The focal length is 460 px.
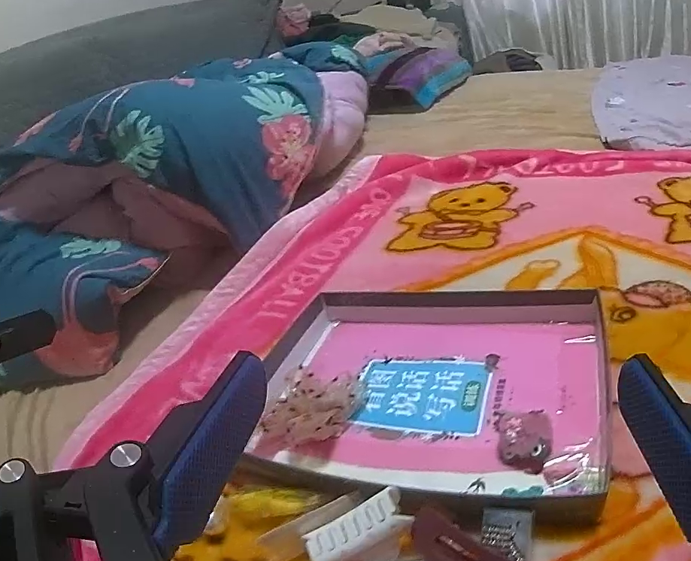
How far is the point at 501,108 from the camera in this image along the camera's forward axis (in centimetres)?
115.1

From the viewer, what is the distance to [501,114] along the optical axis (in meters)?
1.10

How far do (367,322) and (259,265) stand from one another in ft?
0.79

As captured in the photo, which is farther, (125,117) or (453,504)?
(125,117)

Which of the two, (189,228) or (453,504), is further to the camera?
(189,228)

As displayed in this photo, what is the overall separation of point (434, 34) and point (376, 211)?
184.0cm

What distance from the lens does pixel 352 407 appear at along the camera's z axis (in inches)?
15.30

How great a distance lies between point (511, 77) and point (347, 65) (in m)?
0.68

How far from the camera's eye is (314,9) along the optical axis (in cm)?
250.7

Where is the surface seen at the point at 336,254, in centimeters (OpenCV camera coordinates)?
(-1.3, -3.8, 67.6)

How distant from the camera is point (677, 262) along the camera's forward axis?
1.400 ft

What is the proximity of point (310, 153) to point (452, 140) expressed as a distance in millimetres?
419

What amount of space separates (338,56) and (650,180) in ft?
2.97

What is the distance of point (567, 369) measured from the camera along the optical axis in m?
0.36

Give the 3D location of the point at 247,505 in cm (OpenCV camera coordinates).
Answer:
(-7.9, 16.7, 31.2)

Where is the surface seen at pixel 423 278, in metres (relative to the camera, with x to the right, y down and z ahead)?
(0.095, -0.002, 0.559)

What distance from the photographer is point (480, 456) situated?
32.2 centimetres

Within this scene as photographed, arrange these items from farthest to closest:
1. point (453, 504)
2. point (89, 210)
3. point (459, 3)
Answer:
1. point (459, 3)
2. point (89, 210)
3. point (453, 504)

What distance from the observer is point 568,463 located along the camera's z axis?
0.941 feet

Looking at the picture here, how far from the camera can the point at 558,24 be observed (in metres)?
2.19

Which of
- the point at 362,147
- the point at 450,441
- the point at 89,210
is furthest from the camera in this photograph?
the point at 362,147

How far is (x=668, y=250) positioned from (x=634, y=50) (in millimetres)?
2417
